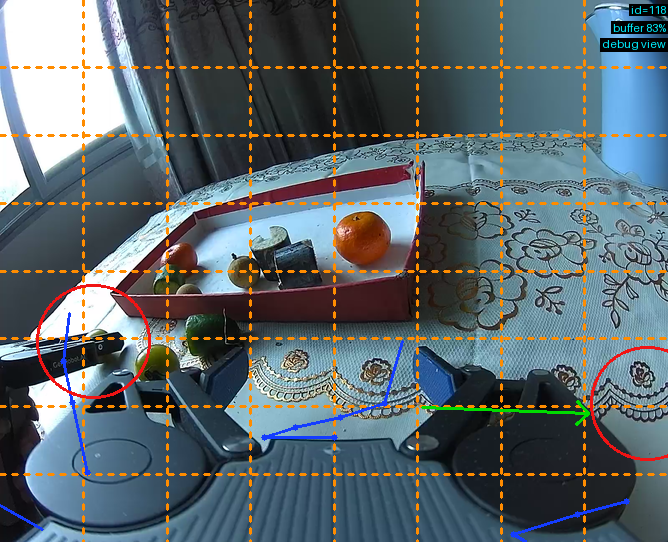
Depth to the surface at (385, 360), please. approx. 6.7 inches
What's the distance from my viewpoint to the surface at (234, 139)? approx. 32.5 inches
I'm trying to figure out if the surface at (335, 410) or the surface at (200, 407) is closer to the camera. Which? the surface at (200, 407)
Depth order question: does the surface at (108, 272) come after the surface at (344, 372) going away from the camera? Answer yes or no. yes
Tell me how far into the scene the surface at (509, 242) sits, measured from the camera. approx. 8.5 inches
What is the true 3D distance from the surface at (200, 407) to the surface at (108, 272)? approx. 21.3 inches
